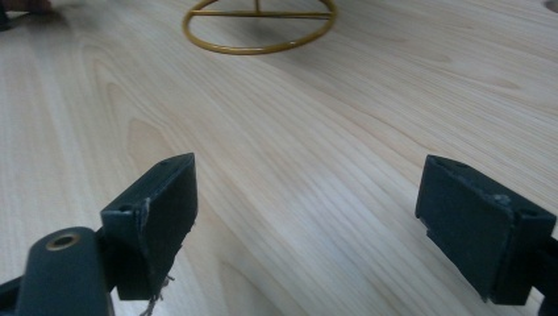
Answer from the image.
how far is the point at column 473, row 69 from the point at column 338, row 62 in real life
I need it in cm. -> around 10.0 cm
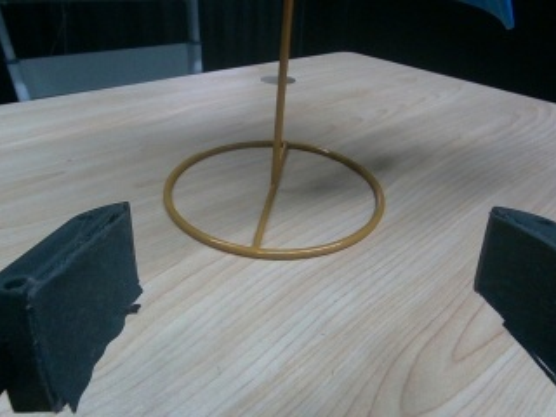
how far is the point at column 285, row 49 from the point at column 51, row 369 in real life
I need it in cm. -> around 21.3 cm
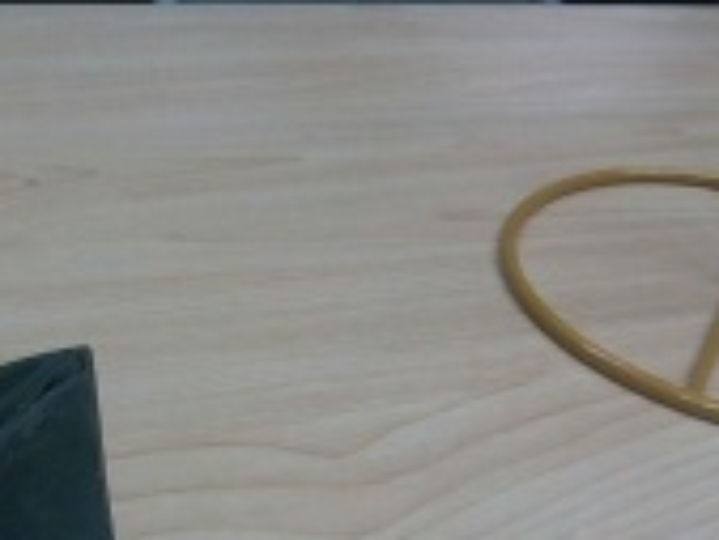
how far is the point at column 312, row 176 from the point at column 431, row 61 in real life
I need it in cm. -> around 15.3 cm
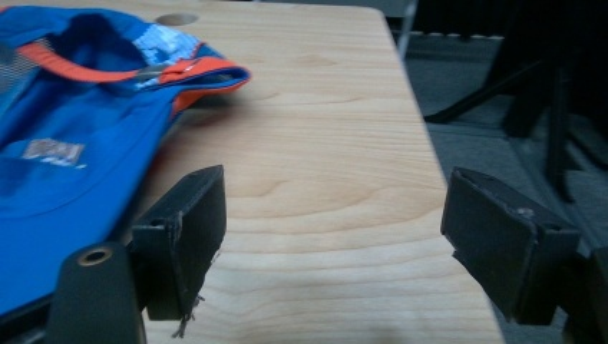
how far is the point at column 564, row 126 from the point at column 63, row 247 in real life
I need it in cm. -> around 130.0 cm
